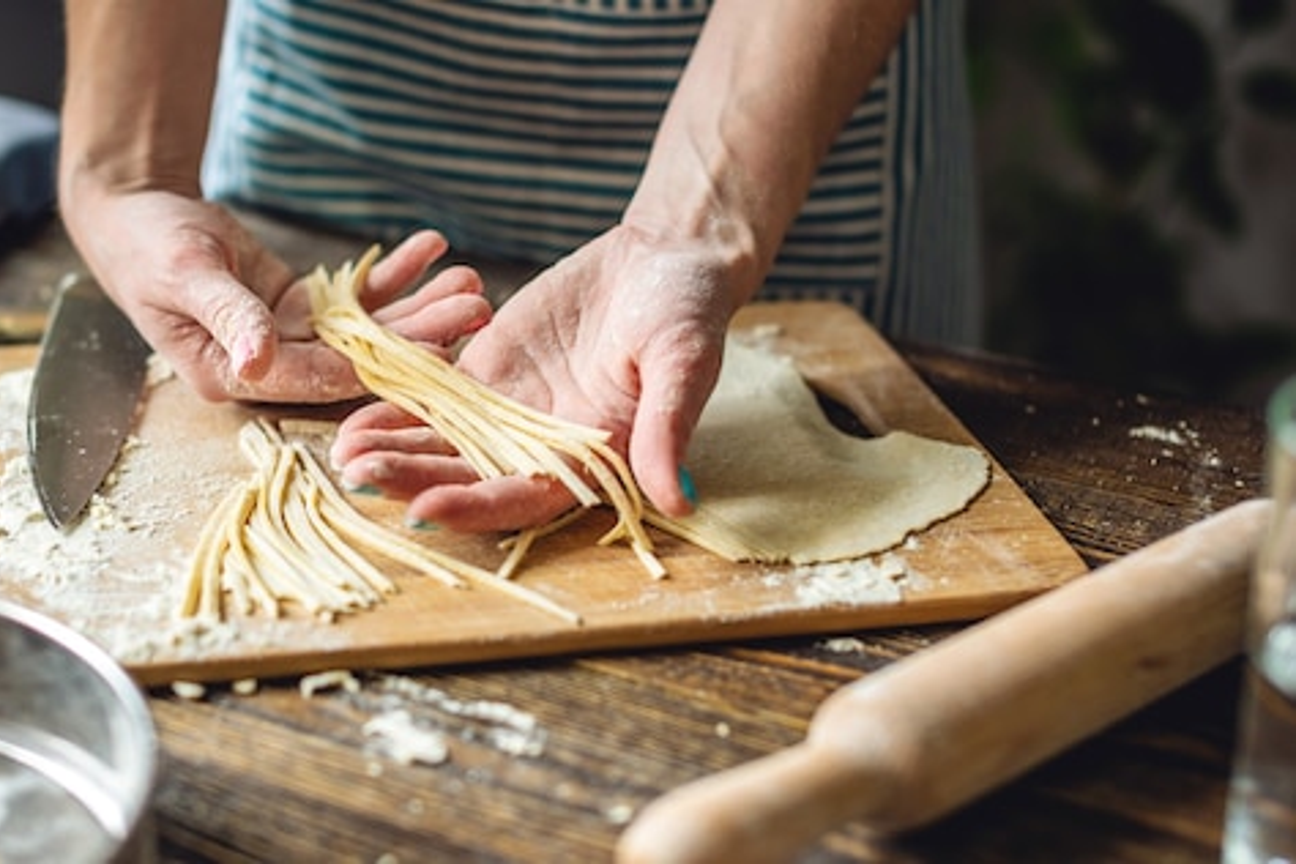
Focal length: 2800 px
In reality, the kitchen knife located at column 83, row 397 is 4.6cm wide.
Comparing how far the kitchen knife located at column 83, row 397 and the wooden cutting board located at column 452, row 616 are from the camera, the nearer is the wooden cutting board.
The distance from the camera to the dough scrap located at column 810, row 474 is 114.7cm.
